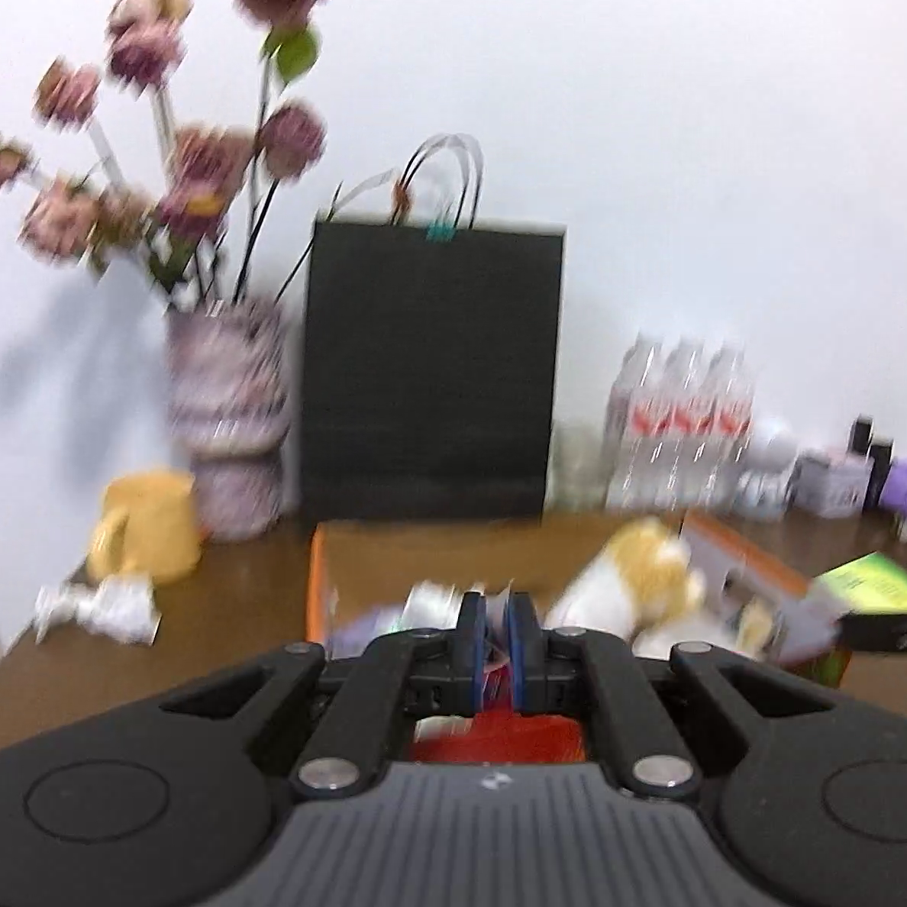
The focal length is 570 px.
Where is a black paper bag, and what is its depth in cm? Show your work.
Pixel: (430, 339)
Opposite edges: (303, 368), (553, 383)
Size in pixels = √((553 - 303)² + (383 - 368)²) = 250 px
True size ≈ 25.1 cm
Distance from the camera = focal length × true size / size in pixels = 570 × 25.1 / 250 = 57.2 cm
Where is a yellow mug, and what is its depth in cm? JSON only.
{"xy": [146, 532], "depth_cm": 43.5}
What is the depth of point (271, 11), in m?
0.29
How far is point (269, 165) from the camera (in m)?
0.42
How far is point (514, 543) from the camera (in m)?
0.47
